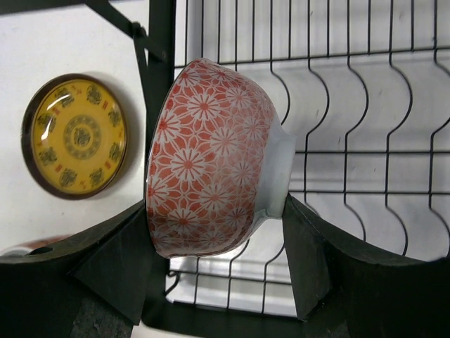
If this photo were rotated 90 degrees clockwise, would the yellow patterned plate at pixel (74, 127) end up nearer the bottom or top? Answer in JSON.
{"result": "top"}
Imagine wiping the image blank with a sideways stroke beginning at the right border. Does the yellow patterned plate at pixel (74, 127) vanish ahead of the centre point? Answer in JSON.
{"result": "no"}
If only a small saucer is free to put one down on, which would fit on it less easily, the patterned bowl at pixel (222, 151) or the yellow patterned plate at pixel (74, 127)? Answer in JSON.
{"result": "the yellow patterned plate"}
